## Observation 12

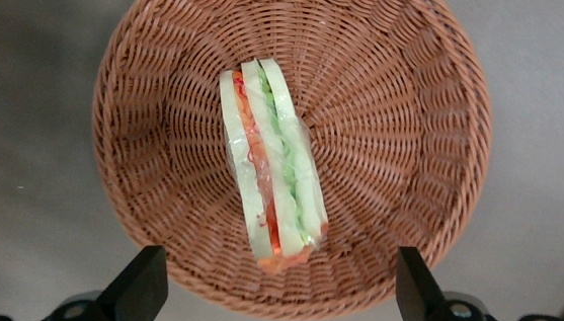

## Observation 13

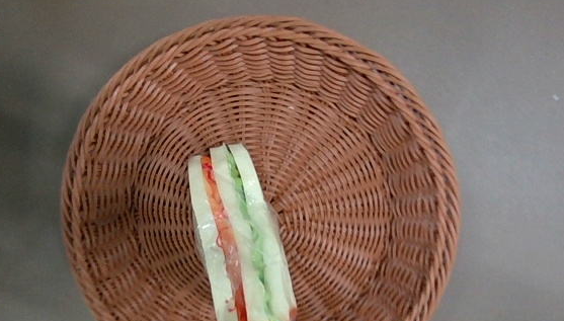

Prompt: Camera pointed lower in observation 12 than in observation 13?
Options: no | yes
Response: yes

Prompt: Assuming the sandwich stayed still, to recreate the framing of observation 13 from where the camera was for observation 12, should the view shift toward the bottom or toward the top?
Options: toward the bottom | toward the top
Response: toward the top

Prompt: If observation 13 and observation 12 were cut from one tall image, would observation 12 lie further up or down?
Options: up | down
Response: down

